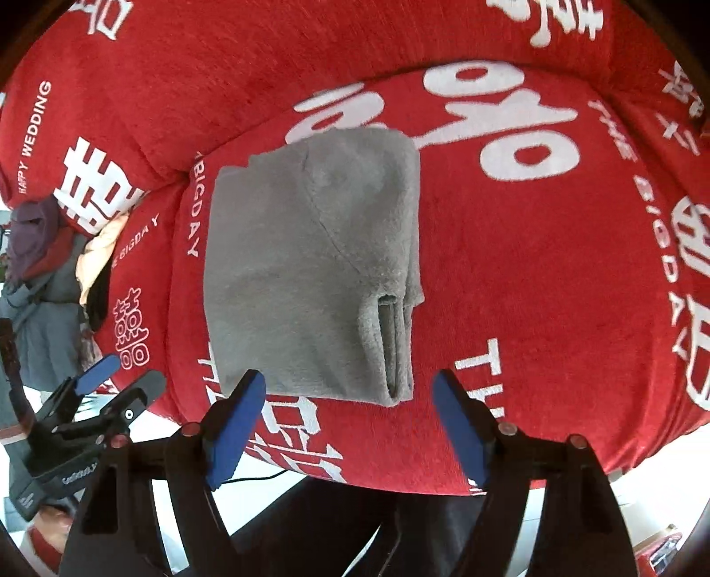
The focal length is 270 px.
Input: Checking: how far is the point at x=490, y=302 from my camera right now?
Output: approx. 20.4 cm
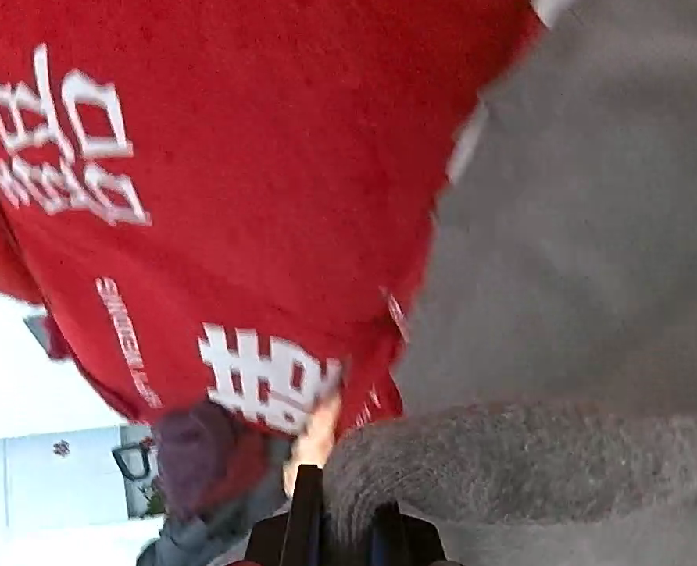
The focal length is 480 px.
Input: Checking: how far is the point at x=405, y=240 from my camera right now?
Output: approx. 46.8 cm
